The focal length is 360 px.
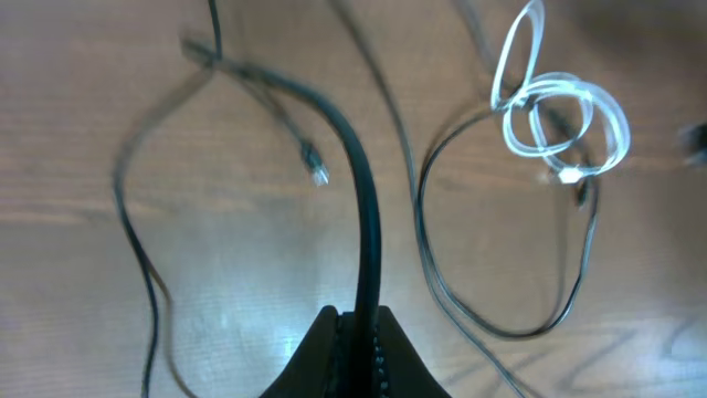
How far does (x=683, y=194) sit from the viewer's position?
41.8 cm

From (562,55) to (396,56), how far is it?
187 millimetres

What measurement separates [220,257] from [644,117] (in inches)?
18.76

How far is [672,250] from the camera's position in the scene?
1.367 ft

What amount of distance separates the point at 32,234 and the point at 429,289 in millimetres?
340

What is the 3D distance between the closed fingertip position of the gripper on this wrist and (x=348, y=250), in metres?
0.24

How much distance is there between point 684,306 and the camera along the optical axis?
1.386 ft

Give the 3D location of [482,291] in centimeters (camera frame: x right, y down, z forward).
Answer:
(12.8, 9.4, 36.5)

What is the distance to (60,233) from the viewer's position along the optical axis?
0.930ft

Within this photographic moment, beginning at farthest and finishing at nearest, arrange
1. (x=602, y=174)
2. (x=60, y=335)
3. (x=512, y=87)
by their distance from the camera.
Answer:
(x=602, y=174) > (x=512, y=87) > (x=60, y=335)

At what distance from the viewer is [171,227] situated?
0.987ft

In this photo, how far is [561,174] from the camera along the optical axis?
38.2 centimetres

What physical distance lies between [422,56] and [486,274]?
0.23 meters

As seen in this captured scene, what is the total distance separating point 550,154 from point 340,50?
0.24m

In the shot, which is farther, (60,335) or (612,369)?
(612,369)

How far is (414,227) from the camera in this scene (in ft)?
1.14

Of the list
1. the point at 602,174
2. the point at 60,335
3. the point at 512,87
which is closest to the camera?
the point at 60,335

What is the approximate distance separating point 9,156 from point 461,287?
40.2 centimetres

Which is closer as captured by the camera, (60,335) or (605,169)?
(60,335)

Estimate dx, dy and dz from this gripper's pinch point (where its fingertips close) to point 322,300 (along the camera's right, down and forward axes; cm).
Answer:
(-3.1, 5.9, 23.5)

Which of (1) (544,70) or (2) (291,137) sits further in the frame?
(1) (544,70)

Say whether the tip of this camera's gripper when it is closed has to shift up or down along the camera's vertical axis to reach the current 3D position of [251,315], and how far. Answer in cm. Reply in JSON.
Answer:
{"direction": "down", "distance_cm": 6.9}

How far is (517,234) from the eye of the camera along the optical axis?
37.2cm

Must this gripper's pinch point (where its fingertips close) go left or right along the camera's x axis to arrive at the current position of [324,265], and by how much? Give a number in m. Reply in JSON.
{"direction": "left", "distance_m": 0.028}

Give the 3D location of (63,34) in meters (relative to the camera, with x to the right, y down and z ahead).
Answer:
(-0.231, -0.130, 0.280)

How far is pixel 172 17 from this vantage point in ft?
0.97

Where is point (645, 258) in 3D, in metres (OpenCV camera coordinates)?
(0.333, 0.068, 0.409)
